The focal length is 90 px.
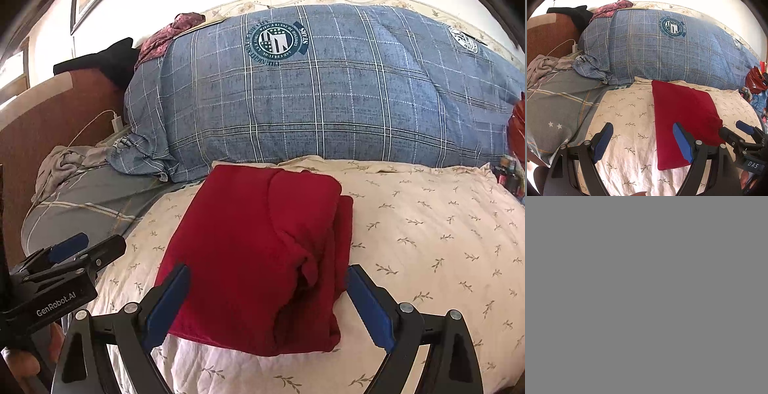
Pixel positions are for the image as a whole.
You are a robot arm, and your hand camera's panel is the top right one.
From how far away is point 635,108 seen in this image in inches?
11.47

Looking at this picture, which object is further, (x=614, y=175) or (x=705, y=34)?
(x=705, y=34)

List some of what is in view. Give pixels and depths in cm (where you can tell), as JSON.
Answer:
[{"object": "crumpled beige cloth", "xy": [543, 66]}, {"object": "brown headboard", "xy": [550, 40]}, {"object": "white charger", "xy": [575, 46], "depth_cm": 39.3}, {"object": "red garment", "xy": [683, 114], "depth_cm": 19.4}, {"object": "cream leaf-print bedsheet", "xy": [629, 117], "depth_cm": 26.2}, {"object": "big blue plaid duvet", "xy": [662, 52], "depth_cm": 41.3}]

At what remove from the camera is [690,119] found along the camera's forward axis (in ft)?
0.599

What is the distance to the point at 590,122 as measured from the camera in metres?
0.254

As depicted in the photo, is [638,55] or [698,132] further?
[638,55]

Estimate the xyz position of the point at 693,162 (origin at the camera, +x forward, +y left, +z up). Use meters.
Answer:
(0.048, -0.036, -0.045)

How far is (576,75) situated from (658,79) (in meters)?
0.396

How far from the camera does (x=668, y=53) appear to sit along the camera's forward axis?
0.418m

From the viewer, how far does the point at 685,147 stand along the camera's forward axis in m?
0.071

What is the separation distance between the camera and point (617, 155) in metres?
0.170

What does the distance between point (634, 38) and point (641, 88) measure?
0.880ft

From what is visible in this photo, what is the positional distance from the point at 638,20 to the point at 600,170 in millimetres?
619

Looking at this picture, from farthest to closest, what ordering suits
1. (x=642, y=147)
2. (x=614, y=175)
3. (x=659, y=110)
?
1. (x=659, y=110)
2. (x=642, y=147)
3. (x=614, y=175)

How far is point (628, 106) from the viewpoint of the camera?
0.301 meters

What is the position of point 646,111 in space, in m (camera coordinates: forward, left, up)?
(0.280, -0.012, -0.039)

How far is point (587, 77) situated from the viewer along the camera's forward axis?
35.9cm

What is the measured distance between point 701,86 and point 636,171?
0.510 m
